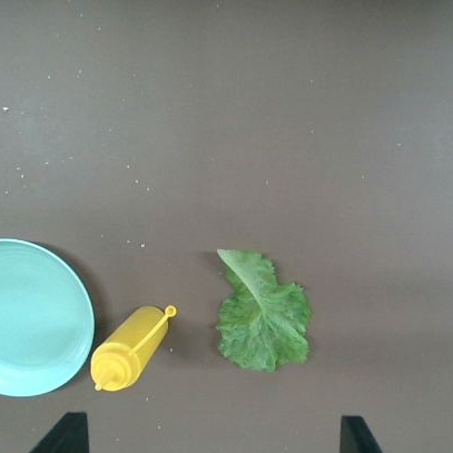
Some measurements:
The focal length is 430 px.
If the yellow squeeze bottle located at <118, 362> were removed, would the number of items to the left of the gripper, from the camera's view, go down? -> yes
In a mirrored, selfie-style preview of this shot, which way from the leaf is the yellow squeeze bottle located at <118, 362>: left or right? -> right
